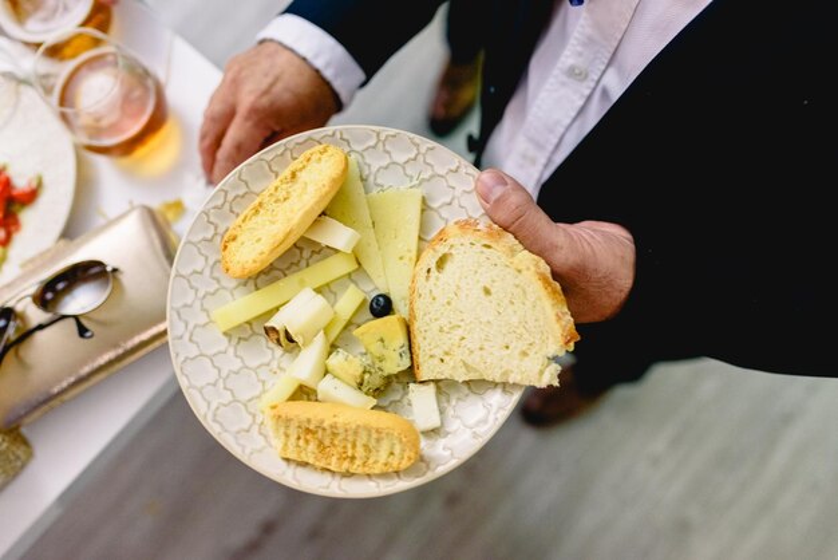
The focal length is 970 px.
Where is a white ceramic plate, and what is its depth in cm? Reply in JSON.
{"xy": [257, 362], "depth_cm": 57.9}
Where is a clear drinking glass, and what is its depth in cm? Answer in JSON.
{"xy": [99, 91], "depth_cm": 63.4}
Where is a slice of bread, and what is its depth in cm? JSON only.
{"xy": [486, 310], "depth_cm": 57.7}
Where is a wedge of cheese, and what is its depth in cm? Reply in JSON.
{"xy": [283, 291], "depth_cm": 57.7}
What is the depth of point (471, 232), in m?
0.567
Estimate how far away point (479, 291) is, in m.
0.577
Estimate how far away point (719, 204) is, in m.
0.593
